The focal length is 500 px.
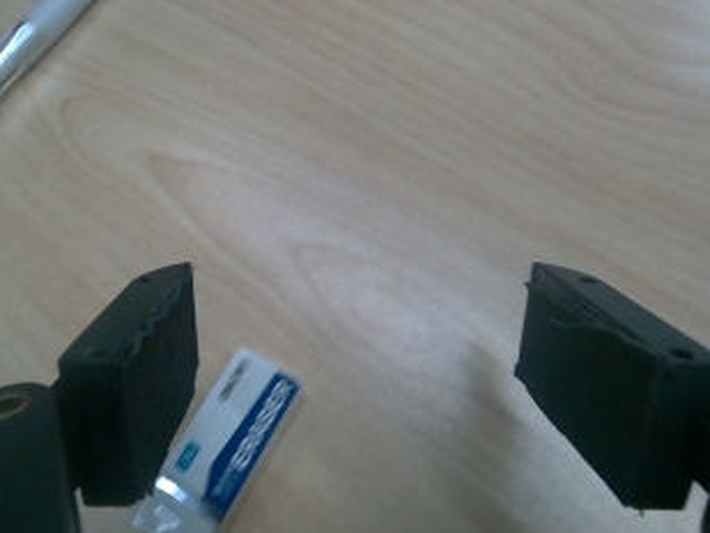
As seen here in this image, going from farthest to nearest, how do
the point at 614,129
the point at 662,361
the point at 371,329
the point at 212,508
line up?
the point at 614,129 → the point at 371,329 → the point at 212,508 → the point at 662,361

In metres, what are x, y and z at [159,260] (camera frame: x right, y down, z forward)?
(-0.055, -0.002, 0.136)

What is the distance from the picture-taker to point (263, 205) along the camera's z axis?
143 millimetres

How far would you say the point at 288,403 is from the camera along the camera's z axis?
10.9 cm

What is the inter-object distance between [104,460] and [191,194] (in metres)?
0.09

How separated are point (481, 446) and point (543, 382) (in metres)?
0.03

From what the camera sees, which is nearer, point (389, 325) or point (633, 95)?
point (389, 325)

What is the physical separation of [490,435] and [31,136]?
16.4cm

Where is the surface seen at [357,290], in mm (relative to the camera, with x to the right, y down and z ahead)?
(0, 6, 132)

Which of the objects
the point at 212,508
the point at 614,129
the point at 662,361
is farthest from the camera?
the point at 614,129

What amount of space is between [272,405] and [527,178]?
0.10m

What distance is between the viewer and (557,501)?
111mm

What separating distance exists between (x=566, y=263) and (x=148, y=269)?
0.369ft

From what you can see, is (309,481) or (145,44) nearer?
(309,481)

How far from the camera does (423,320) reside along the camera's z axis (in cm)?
12.8

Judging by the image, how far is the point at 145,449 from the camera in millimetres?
70

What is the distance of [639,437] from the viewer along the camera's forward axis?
0.07 metres

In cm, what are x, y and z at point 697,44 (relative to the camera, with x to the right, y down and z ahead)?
(10.8, -7.1, 16.7)

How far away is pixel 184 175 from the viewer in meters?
0.15

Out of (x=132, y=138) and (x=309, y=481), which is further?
(x=132, y=138)

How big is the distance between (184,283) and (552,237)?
0.10 m

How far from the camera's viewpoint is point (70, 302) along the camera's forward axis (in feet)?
0.43

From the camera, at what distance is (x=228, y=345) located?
12.5 centimetres
